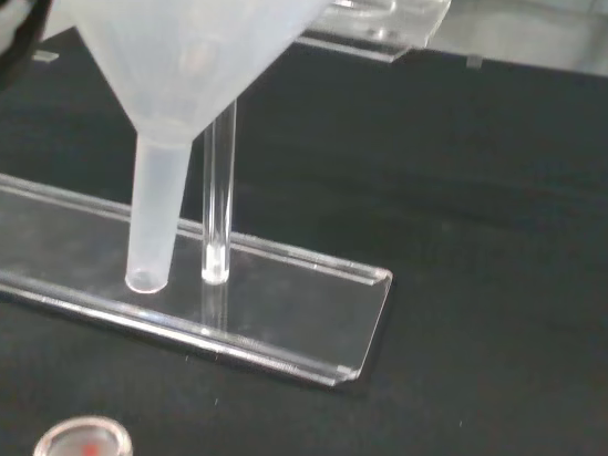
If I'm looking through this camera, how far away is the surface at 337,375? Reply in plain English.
I'd say 35.1 centimetres.
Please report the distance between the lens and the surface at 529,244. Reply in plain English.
It's 48.0 centimetres away.
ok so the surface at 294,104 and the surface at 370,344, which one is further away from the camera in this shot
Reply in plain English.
The more distant is the surface at 294,104.
